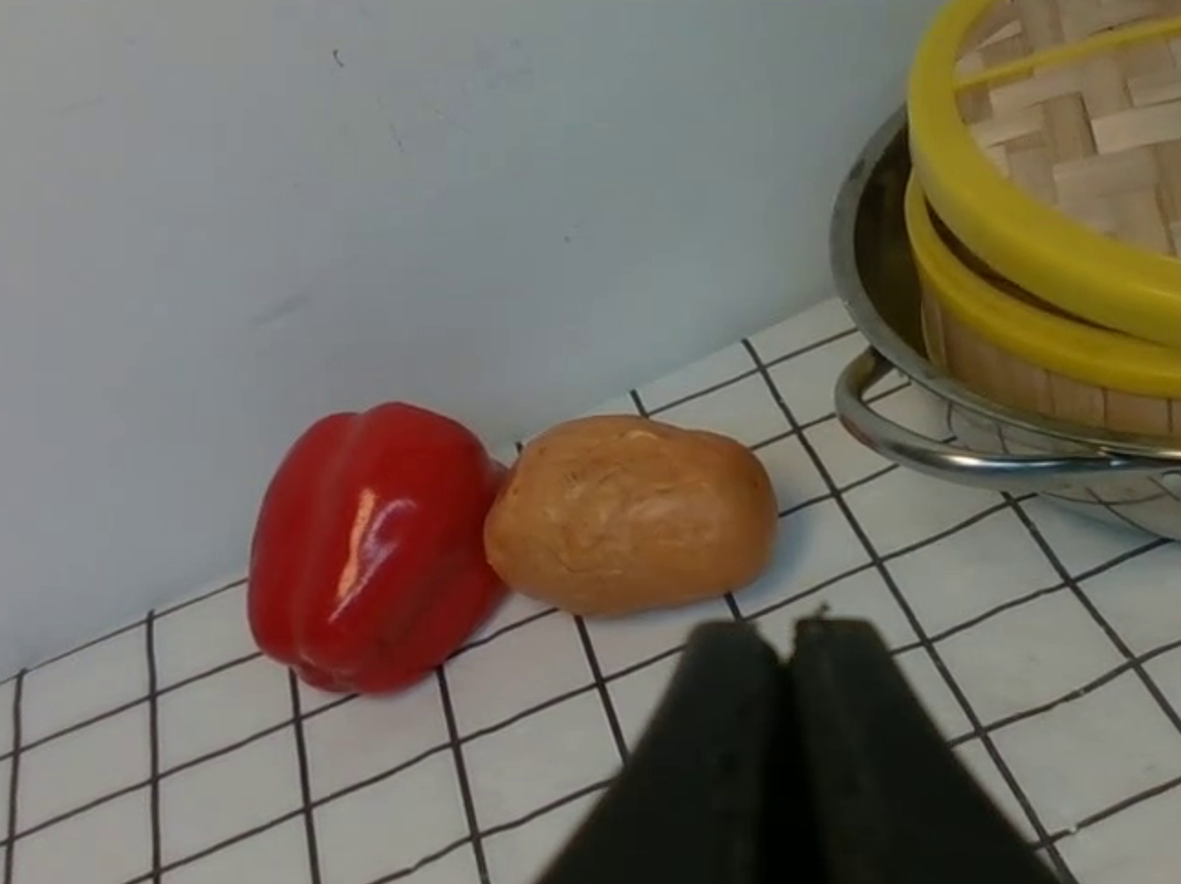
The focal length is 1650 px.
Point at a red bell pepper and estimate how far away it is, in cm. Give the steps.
Pixel: (368, 593)
Endpoints: (377, 407), (377, 692)
Apparent size = 692 - 407 = 285 px
Real size ≈ 9.1 cm
Depth = focal length * real size / apparent size = 1650 * 9.1 / 285 = 52.7 cm
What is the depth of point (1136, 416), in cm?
46.3
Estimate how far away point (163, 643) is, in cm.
58.7
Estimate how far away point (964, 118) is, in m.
0.519
